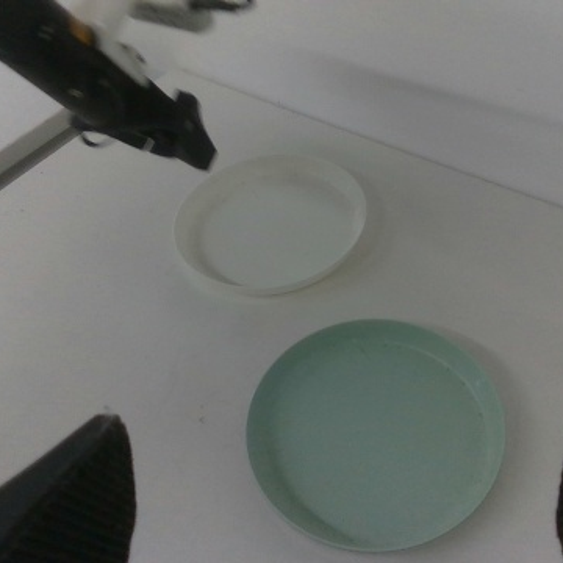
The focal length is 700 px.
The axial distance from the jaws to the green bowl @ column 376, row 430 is 356 mm.
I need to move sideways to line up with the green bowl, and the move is 44 mm to the right.
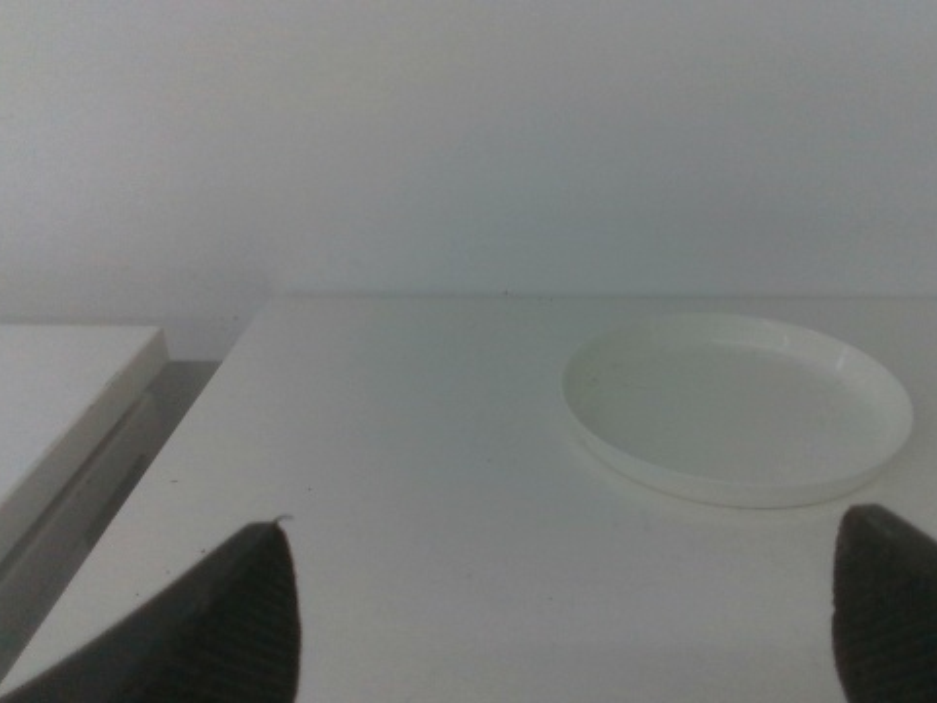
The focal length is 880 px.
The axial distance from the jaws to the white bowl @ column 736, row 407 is 343 mm.
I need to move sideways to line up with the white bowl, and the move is 107 mm to the right.
